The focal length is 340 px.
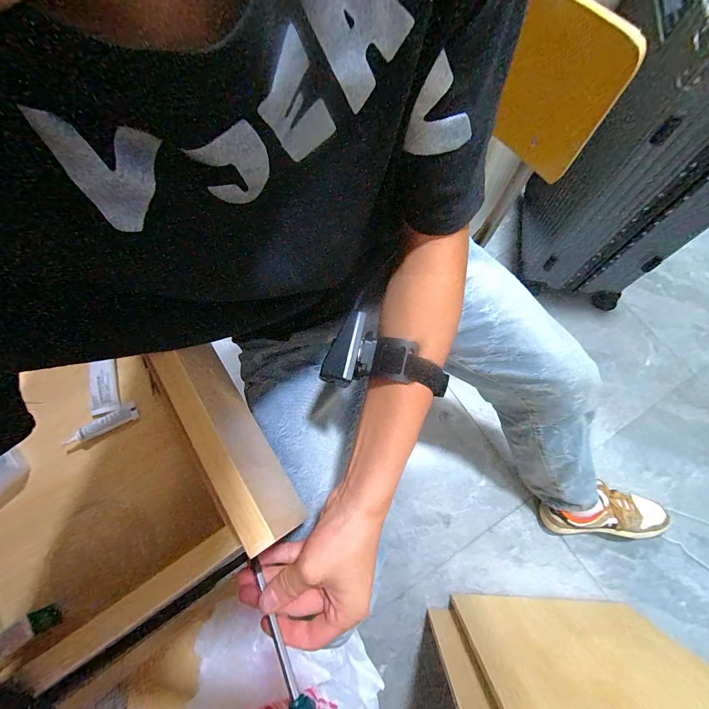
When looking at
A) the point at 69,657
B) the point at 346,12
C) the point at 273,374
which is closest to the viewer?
the point at 346,12

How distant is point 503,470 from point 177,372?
86.2 cm

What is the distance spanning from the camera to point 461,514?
32.89 inches

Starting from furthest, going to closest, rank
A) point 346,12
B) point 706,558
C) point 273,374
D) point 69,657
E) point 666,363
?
point 666,363, point 706,558, point 273,374, point 69,657, point 346,12

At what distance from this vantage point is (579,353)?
1.715ft

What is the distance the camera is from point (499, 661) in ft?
1.909

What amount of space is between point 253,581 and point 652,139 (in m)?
0.833

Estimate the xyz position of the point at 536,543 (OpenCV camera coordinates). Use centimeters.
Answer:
(44.0, 45.7, 82.5)

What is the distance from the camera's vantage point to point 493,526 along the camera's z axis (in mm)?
832

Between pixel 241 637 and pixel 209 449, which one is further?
pixel 241 637

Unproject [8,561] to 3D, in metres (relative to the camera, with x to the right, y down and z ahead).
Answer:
(-0.299, 0.179, 0.295)

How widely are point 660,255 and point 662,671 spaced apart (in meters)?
0.793

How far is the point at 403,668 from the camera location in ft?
2.444

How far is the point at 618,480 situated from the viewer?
0.835 meters

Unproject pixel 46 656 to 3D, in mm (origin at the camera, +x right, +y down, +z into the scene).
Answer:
(-186, 183, 206)

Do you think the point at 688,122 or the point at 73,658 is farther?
the point at 688,122

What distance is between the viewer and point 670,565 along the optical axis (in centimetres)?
78.3

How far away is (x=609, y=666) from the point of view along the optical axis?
590 millimetres

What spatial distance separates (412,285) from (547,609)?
853 millimetres

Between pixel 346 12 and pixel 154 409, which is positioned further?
pixel 154 409

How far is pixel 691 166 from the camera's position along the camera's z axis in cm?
56.9

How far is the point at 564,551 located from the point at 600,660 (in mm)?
229

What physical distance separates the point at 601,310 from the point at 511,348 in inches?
26.47
